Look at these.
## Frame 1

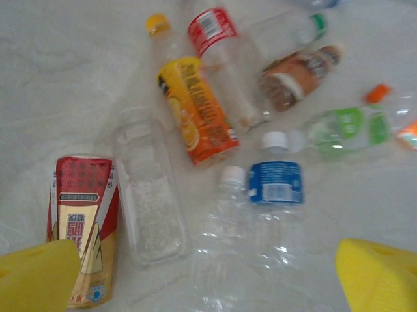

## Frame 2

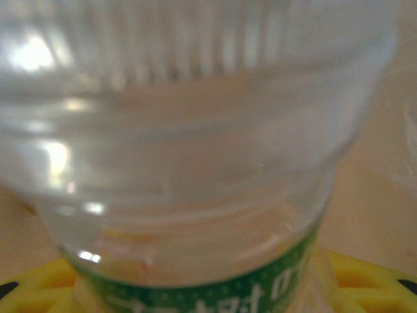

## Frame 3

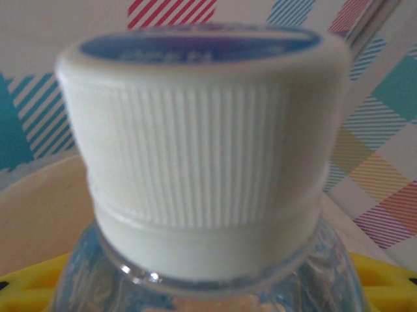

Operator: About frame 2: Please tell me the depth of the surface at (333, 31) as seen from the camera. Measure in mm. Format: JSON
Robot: {"answer_mm": 411}
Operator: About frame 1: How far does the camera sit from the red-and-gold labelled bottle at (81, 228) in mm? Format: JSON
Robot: {"answer_mm": 234}
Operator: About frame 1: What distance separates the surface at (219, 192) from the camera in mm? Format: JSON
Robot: {"answer_mm": 333}
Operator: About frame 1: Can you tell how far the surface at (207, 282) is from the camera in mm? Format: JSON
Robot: {"answer_mm": 304}
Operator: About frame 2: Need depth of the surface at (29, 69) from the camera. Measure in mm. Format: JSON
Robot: {"answer_mm": 304}
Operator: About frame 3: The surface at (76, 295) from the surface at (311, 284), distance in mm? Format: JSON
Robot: {"answer_mm": 55}
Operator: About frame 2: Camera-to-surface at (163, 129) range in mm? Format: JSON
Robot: {"answer_mm": 334}
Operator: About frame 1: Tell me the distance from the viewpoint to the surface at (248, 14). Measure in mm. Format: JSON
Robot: {"answer_mm": 411}
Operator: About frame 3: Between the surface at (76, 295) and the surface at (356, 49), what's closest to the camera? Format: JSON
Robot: {"answer": "surface at (76, 295)"}
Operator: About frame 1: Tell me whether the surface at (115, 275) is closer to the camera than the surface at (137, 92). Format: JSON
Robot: {"answer": true}
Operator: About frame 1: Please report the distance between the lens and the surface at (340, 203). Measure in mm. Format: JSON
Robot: {"answer_mm": 362}
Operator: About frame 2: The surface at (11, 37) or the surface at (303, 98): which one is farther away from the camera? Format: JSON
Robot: {"answer": "surface at (303, 98)"}
